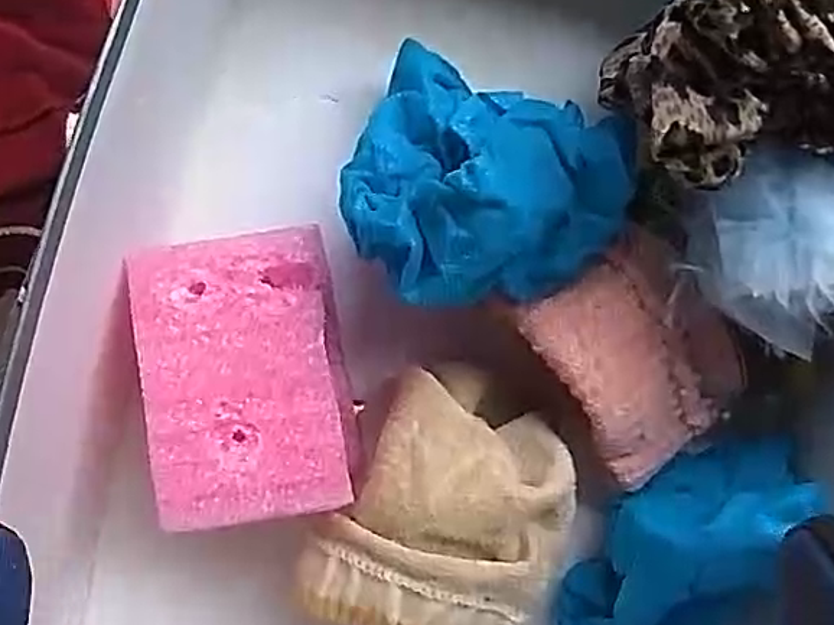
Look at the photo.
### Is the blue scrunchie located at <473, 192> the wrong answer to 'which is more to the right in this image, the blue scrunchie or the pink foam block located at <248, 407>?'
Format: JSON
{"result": "no"}

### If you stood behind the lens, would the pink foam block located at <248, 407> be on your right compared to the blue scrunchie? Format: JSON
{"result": "no"}

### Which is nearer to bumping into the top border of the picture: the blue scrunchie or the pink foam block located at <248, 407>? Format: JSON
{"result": "the blue scrunchie"}

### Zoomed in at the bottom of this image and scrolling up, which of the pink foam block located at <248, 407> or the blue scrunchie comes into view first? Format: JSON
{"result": "the pink foam block"}

